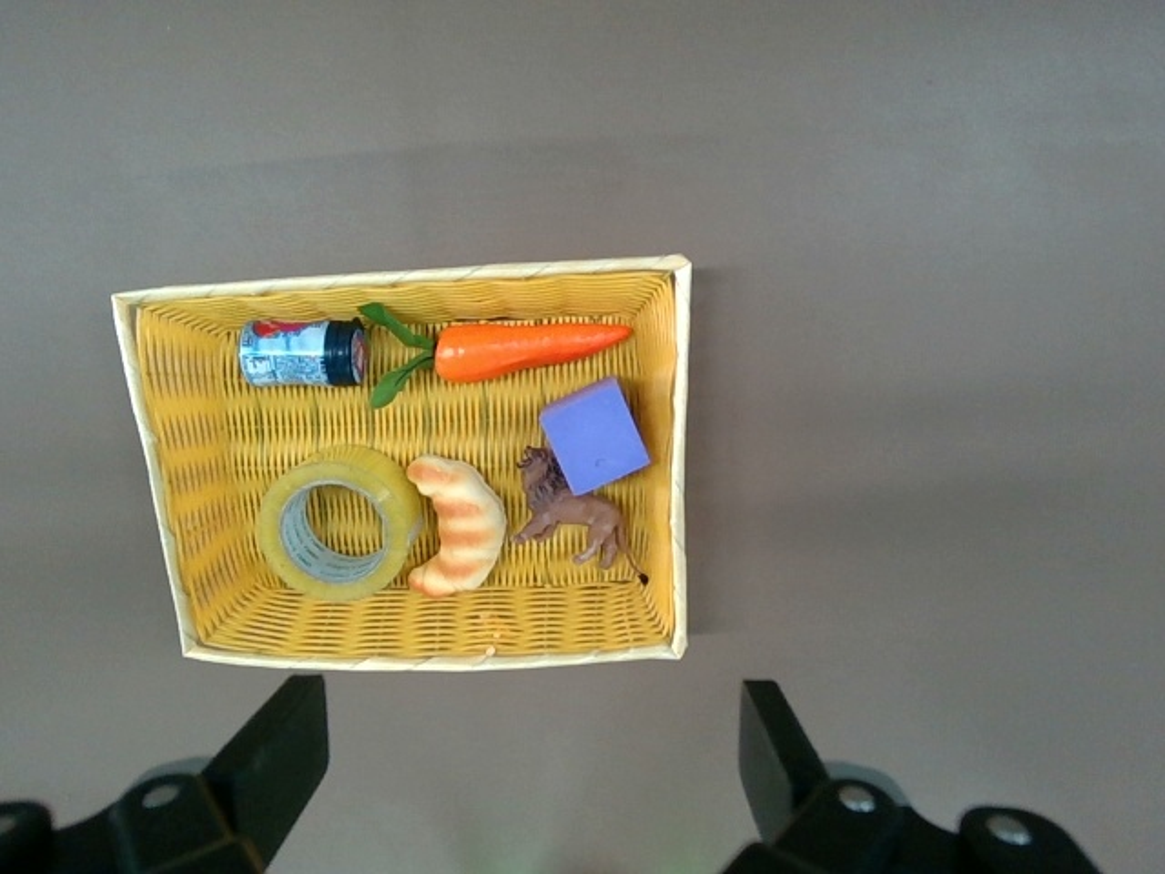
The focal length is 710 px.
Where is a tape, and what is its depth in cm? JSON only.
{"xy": [330, 574], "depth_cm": 54.2}
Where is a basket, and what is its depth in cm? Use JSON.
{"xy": [221, 437], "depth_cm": 55.3}
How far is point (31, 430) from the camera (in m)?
0.564
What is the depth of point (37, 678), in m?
0.614
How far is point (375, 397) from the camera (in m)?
0.521
